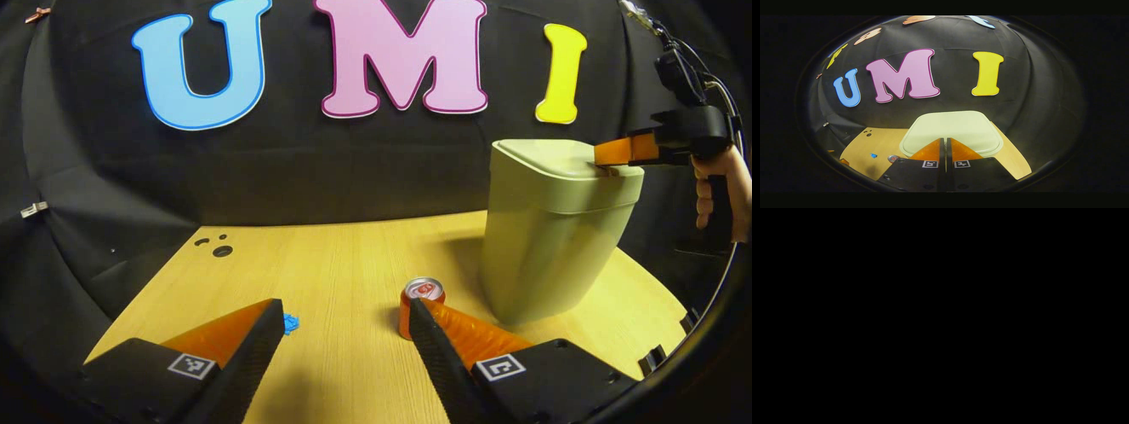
- Looking at this photo, what's the depth of the small blue scrap at (290, 324)?
- 0.418 m.
- Looking at this photo, what's the depth of the pale green garbage bin at (551, 242)?
- 0.280 m.
- Looking at this photo, what's the depth of the black cloth wall at (316, 166)?
- 0.598 m.
- Looking at this photo, what's the depth of the surface at (323, 217)?
- 0.699 m.
- Looking at this photo, what's the depth of the surface at (317, 171)?
- 0.606 m.
